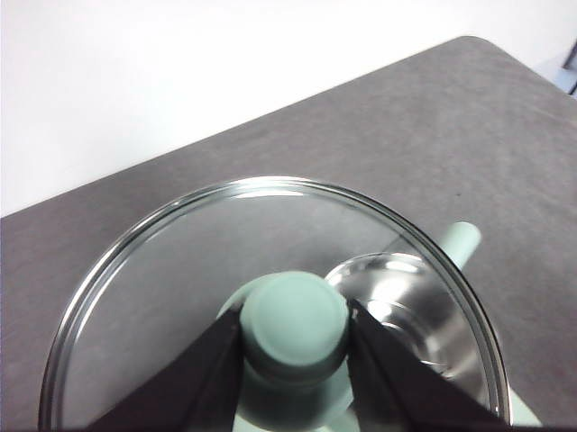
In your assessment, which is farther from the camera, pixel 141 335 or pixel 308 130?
pixel 308 130

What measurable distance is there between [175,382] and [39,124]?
19.41 inches

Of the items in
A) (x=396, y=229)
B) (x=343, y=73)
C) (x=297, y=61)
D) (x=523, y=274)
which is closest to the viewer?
(x=396, y=229)

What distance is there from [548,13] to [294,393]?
48.05 inches

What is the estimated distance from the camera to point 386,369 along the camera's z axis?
0.270 feet

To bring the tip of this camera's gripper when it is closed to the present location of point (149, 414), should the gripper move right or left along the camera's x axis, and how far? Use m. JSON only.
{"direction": "left", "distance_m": 0.026}

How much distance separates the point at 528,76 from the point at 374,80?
30.5cm

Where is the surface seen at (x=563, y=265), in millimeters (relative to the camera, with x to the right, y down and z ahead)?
(356, 65, 547)

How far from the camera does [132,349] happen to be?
0.15 m

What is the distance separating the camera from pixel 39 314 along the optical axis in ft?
1.49

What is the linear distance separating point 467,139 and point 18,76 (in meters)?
0.62

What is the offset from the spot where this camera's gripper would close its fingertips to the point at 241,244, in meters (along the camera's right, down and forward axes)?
(-0.024, -0.018, 0.047)

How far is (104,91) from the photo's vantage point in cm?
48.6

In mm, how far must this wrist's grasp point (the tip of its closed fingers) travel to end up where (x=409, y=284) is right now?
60

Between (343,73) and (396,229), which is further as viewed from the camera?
(343,73)

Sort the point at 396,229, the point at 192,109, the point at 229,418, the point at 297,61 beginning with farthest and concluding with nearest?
the point at 297,61, the point at 192,109, the point at 396,229, the point at 229,418

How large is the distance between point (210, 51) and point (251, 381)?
0.50 meters

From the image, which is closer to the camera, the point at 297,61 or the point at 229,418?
the point at 229,418

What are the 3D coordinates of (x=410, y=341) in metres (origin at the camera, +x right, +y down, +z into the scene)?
(0.043, 0.047, 0.155)

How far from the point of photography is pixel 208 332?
0.10 m

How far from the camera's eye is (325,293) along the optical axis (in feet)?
0.36

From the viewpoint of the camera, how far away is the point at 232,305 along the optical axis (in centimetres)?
11.8

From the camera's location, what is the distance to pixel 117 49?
1.506 feet

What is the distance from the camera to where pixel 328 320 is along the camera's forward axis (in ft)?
0.34

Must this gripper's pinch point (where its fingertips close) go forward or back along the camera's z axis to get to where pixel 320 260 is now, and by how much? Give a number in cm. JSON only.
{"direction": "forward", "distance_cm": 5.1}

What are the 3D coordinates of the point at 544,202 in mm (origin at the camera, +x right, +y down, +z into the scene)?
(368, -21, 608)

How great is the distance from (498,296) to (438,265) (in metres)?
0.41
